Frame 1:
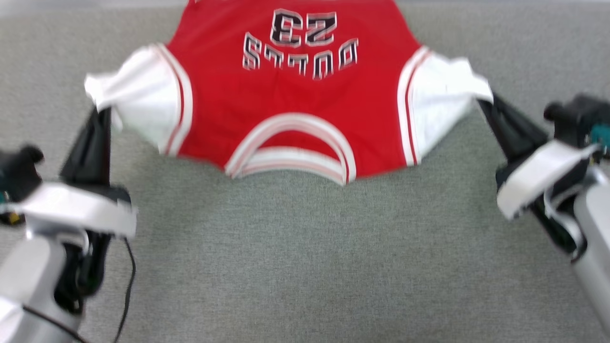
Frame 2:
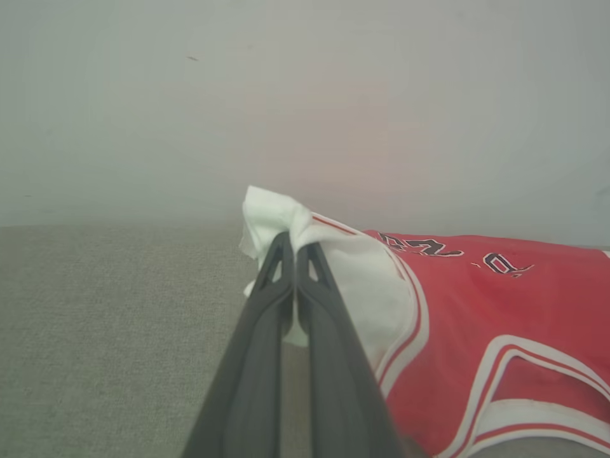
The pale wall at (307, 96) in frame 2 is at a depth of 45.4 cm.
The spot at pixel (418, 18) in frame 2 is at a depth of 41.2 cm.
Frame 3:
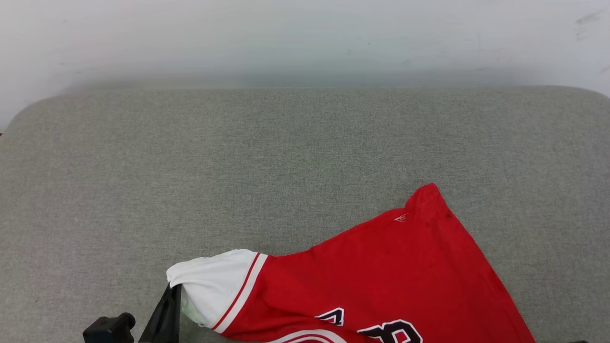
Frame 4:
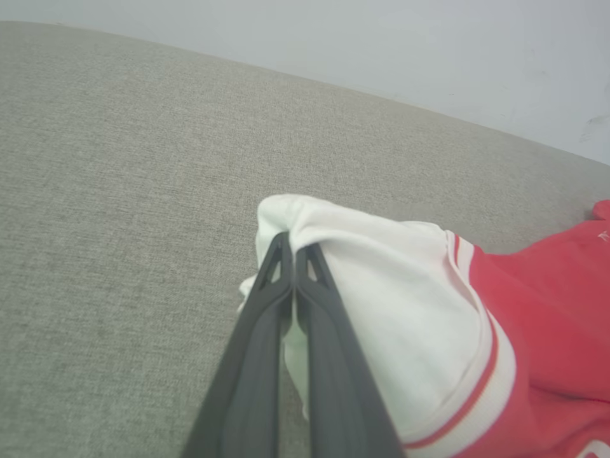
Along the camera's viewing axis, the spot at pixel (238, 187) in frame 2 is 52.2 cm out.
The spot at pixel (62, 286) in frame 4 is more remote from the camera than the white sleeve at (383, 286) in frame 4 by 3.8 cm.
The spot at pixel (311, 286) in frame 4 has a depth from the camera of 7.9 cm.
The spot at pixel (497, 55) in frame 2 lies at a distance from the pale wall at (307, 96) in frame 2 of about 29.8 cm.
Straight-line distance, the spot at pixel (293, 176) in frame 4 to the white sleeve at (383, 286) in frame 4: 14.5 cm.
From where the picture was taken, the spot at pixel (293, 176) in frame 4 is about 23.4 cm away.
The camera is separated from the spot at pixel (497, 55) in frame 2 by 45.1 cm.
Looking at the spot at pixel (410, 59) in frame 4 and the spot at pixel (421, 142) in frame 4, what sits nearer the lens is the spot at pixel (421, 142) in frame 4.
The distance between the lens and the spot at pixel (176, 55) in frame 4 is 35.0 cm.
